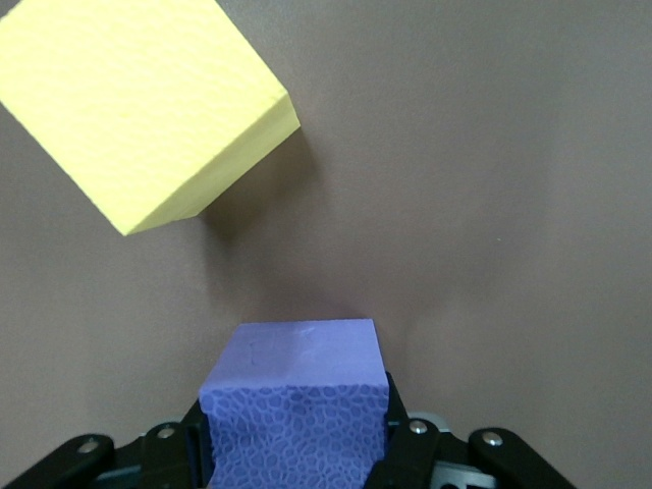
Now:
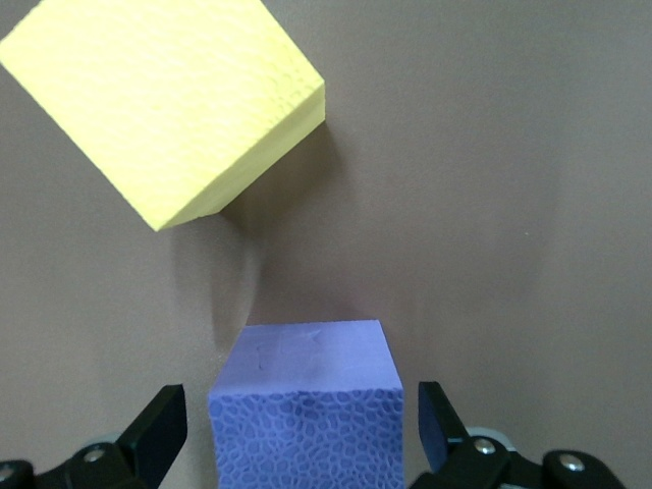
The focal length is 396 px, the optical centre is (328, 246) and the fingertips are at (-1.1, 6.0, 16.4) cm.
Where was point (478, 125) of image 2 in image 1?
[451, 133]
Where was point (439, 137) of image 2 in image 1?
[413, 144]
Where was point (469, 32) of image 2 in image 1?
[441, 41]
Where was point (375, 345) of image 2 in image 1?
[365, 343]
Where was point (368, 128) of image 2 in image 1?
[343, 135]
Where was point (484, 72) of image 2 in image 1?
[457, 81]
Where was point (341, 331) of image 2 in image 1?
[334, 329]
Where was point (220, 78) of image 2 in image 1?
[185, 88]
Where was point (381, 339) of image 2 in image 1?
[372, 337]
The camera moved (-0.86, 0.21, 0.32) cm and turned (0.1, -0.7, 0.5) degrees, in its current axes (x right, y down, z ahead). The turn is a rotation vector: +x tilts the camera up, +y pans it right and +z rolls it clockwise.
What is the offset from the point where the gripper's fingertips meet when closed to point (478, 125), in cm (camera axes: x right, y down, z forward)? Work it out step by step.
Same point in image 1: (451, 133)
Lens distortion: small
Corrected for the turn = (451, 133) rotated by (-0.1, 0.7, -0.5) degrees = (455, 132)
Shift in x = 455 − 478 = -23 px
Pixels from centre = 455 − 328 = 127 px
Depth = (focal length × move right − pixels from centre × move ahead) ÷ shift = (396 × (-0.86) − 127 × 0.32) ÷ (-23) = (-340.56 − 40.64) ÷ (-23) = -381.2 ÷ (-23) = 16.6 cm
Right of the camera = (x − centre x) × depth ÷ focal length = (478 − 328) × 16.6 ÷ 396 = 6.3 cm
Down from the camera = (y − centre y) × depth ÷ focal length = (125 − 246) × 16.6 ÷ 396 = -5.1 cm
From the fingertips = (right, down, depth) − fingertips = (6.3, -5.1, 16.6) − (-1.1, 6.0, 16.4) = (7.4, -11.1, 0.2) cm
If I closed now, would that point be between the fingertips? no
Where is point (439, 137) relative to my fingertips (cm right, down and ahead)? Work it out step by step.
Same point in image 1: (413, 144)
Lens distortion: small
Corrected for the turn = (413, 144) rotated by (-0.1, 0.7, -0.5) degrees = (417, 144)
Shift in x = 417 − 439 = -22 px
Pixels from centre = 417 − 328 = 89 px
Depth = (focal length × move right − pixels from centre × move ahead) ÷ shift = (396 × (-0.86) − 89 × 0.32) ÷ (-22) = (-340.56 − 28.48) ÷ (-22) = -369.04 ÷ (-22) = 16.8 cm
Right of the camera = (x − centre x) × depth ÷ focal length = (439 − 328) × 16.8 ÷ 396 = 4.7 cm
Down from the camera = (y − centre y) × depth ÷ focal length = (137 − 246) × 16.8 ÷ 396 = -4.6 cm
From the fingertips = (right, down, depth) − fingertips = (4.7, -4.6, 16.8) − (-1.1, 6.0, 16.4) = (5.8, -10.6, 0.4) cm
If I closed now, would that point be between the fingertips? no
